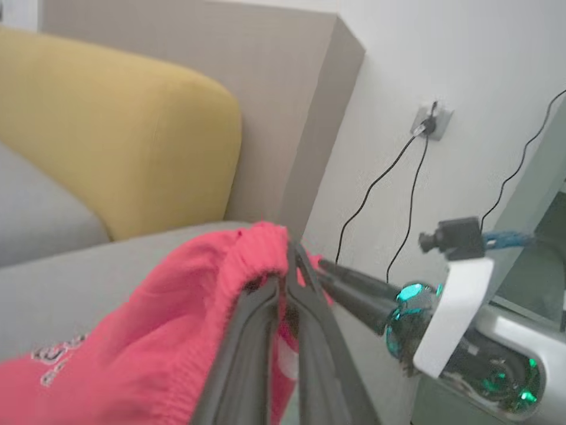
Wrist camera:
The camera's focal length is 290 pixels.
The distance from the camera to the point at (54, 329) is 29.8cm.
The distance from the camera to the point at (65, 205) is 65.3cm.
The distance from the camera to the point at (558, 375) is 16.8cm.
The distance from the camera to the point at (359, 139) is 94.1cm.
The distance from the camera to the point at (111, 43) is 106.8cm.
